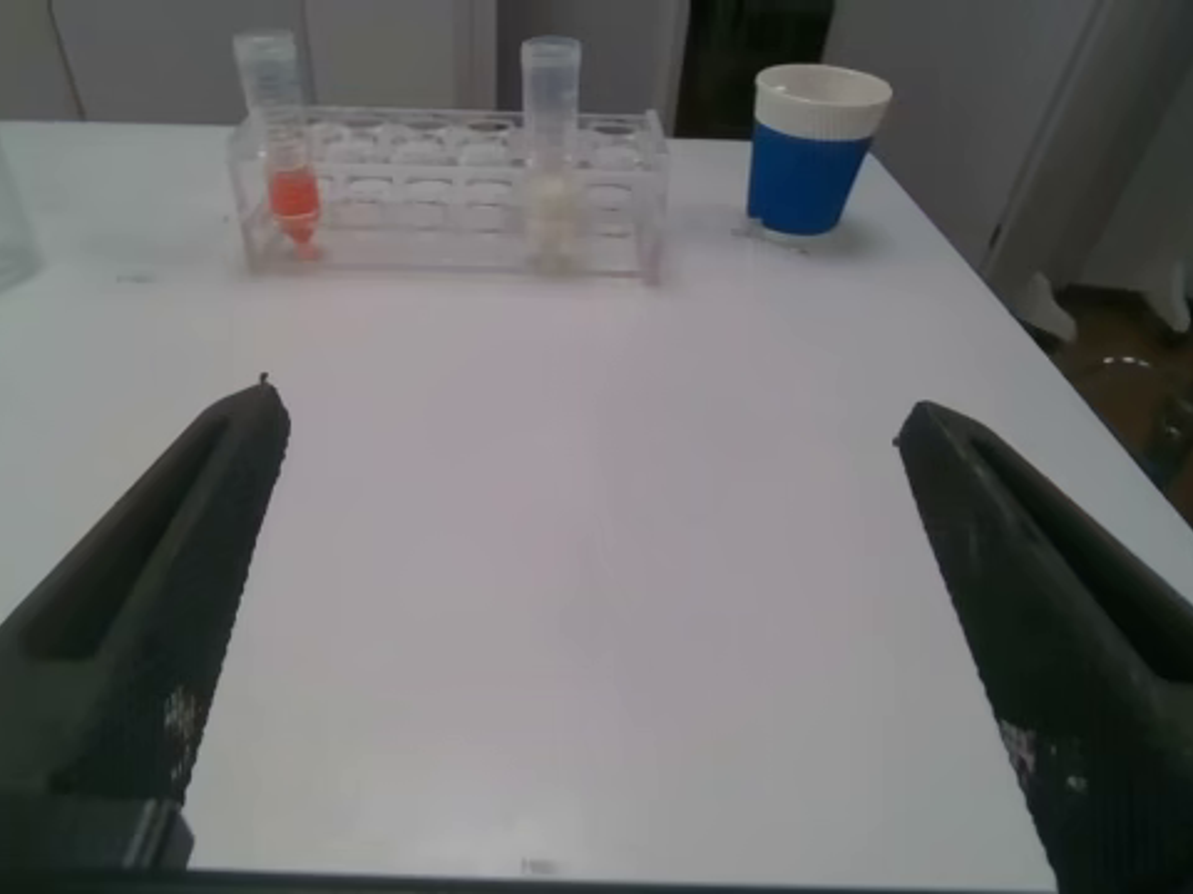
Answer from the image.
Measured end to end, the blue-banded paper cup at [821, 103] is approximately ten centimetres.
